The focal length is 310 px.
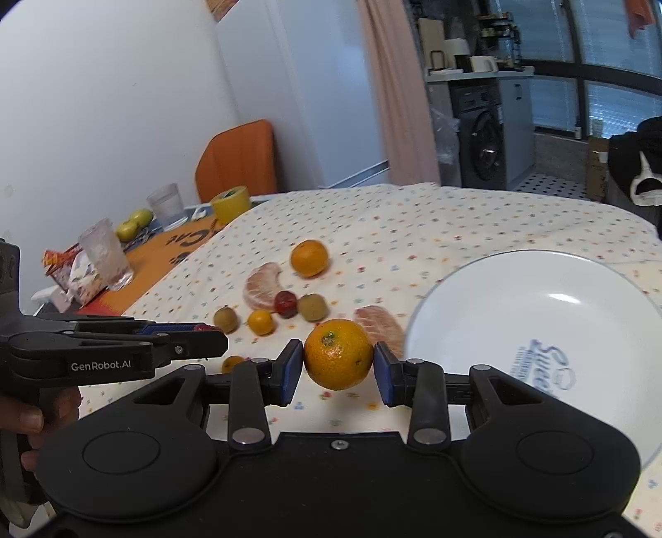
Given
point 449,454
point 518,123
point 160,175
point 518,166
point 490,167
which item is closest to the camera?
point 449,454

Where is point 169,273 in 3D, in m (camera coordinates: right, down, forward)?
(-0.278, -0.001, 0.449)

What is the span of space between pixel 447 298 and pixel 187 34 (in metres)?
1.546

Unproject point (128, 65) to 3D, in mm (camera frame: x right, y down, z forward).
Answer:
(-915, -902, 862)

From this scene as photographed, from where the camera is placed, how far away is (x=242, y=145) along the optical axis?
1144 millimetres

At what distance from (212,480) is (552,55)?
293.9 centimetres

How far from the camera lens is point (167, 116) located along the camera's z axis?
1.076m

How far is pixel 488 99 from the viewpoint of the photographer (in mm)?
1497

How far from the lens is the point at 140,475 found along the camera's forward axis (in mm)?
37

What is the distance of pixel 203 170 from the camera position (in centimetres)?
124.2

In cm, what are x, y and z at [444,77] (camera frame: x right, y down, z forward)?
(51.8, -97.5, 124.8)

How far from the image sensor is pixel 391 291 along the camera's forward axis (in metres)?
0.300

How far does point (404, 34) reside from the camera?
950 mm

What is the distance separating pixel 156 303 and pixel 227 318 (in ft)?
0.566

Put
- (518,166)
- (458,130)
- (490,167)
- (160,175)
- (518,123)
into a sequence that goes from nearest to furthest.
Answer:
(160,175) → (458,130) → (490,167) → (518,123) → (518,166)

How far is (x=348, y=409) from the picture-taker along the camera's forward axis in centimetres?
20.4

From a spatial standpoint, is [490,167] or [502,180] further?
[502,180]

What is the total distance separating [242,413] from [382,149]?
1.259m

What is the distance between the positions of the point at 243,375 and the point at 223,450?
3.4 cm

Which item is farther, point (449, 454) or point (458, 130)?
point (458, 130)

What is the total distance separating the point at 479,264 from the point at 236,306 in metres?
0.261

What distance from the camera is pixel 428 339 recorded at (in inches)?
8.05

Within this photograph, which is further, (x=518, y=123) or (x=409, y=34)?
(x=518, y=123)
